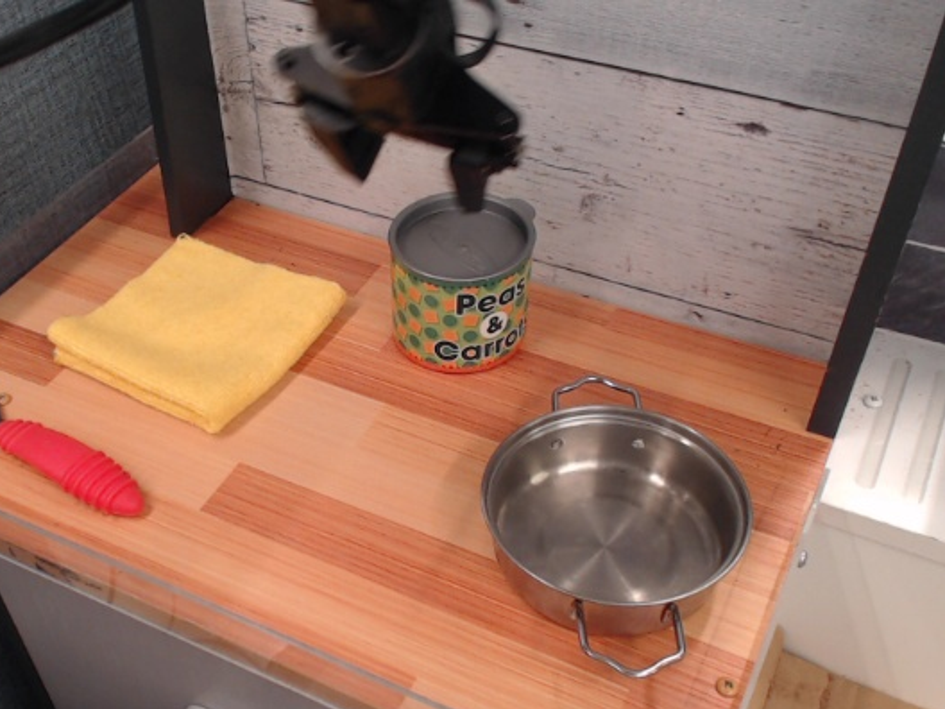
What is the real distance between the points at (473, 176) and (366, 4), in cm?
10.3
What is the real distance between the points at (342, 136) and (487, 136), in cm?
7.5
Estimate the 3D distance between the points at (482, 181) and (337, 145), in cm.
6.6
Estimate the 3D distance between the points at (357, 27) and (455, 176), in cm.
9.2
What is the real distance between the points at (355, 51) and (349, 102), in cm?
4.8
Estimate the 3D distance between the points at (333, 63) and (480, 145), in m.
0.073
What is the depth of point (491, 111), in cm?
41.3
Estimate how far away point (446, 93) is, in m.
0.418
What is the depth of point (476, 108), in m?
0.414
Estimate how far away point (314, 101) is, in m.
0.443
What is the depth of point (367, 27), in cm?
35.7
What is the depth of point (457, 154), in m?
0.431
